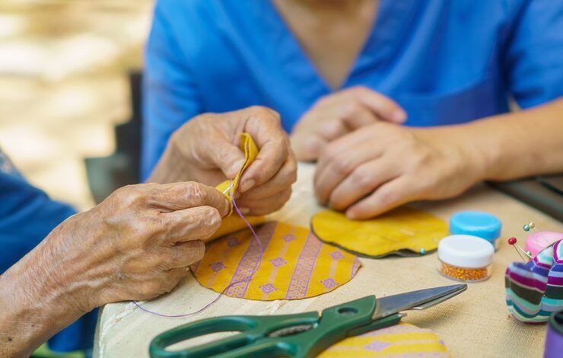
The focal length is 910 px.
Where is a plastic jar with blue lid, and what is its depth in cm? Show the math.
Pixel: (476, 225)
Edges: (450, 218), (500, 231)
Span in pixels = √((500 − 450)² + (231 − 218)²) = 52 px
Physical span ≈ 3.4 cm
Distance = focal length × physical span / span in pixels = 910 × 3.4 / 52 = 59.5 cm
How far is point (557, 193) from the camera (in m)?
0.661
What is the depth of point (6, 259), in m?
0.658
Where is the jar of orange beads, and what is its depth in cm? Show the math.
Pixel: (465, 257)
Edges: (438, 253), (491, 263)
Span in pixels = √((491 − 438)² + (263 − 253)²) = 54 px
Physical span ≈ 3.3 cm
Distance = focal length × physical span / span in pixels = 910 × 3.3 / 54 = 55.6 cm
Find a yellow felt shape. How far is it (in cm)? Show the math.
Pixel: (276, 264)
Edges: (191, 267), (360, 264)
Span in pixels = √((360 − 191)² + (267 − 264)²) = 169 px
Physical span ≈ 10.8 cm
Distance = focal length × physical span / span in pixels = 910 × 10.8 / 169 = 58.2 cm
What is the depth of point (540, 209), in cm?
65.2
